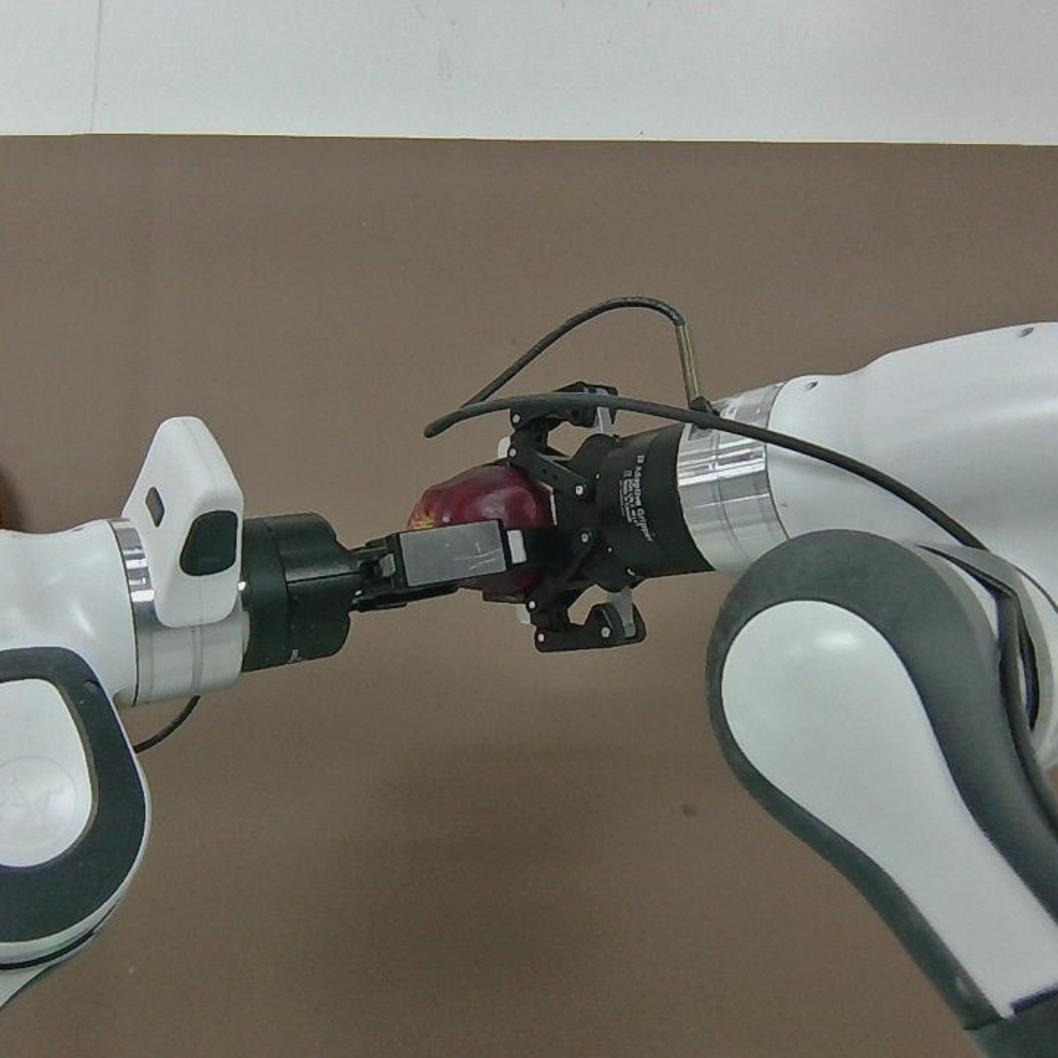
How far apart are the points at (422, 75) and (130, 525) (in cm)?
64.4
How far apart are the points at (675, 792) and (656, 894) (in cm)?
8.5
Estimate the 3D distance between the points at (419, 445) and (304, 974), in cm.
45.5
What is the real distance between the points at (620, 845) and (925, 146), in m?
0.693
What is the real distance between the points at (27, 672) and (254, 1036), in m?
0.555
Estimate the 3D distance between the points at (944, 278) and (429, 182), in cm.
47.9
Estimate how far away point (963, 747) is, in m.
0.297
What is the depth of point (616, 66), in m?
0.948
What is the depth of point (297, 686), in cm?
85.9
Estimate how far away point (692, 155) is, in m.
0.933
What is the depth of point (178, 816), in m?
0.847
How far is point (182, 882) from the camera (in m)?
0.836
